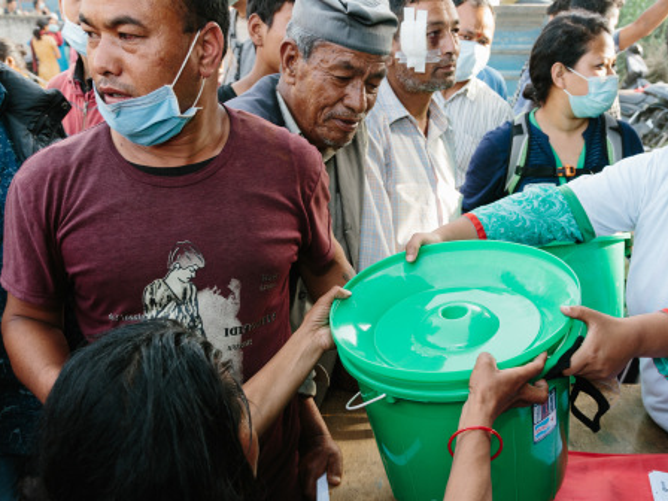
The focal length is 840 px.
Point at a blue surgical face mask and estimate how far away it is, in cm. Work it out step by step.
Pixel: (151, 112)
Opposite edges: (114, 130), (205, 84)
Size in the image = sqrt((205 - 114)^2 + (130 - 84)^2) = 102 px
True size: about 14.2 cm
Depth = focal length * true size / size in the image = 840 * 14.2 / 102 = 116.9 cm
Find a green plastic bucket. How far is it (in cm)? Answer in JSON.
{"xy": [437, 364], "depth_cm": 104.2}
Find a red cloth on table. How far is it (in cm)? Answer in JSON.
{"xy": [619, 497], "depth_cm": 123.8}
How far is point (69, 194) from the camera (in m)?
1.155
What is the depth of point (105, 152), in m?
1.185
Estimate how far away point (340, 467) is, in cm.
138.2
